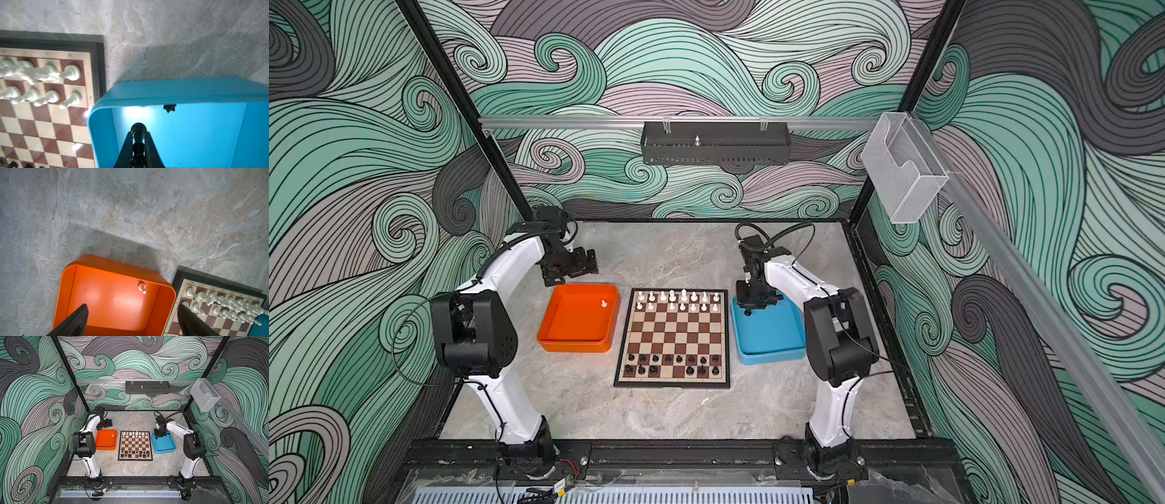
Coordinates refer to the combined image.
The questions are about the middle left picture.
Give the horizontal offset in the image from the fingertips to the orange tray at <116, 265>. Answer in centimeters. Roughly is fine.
left 3 cm
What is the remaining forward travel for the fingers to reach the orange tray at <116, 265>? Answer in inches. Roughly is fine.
3 in
